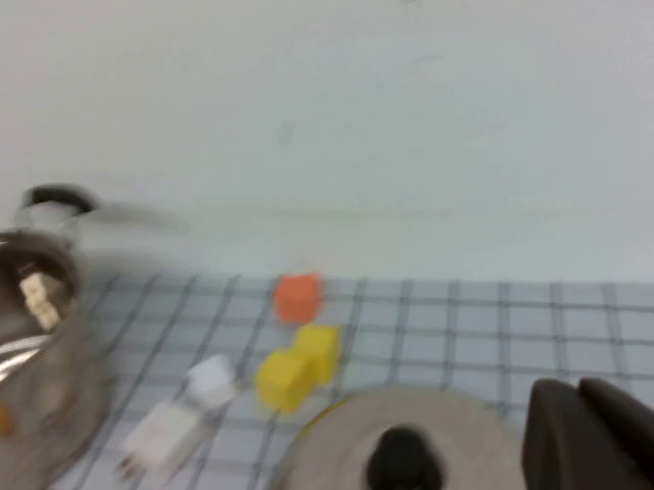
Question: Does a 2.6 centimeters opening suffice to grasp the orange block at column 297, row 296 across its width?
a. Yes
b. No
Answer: b.

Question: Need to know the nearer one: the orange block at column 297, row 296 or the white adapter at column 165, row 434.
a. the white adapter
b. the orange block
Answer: a.

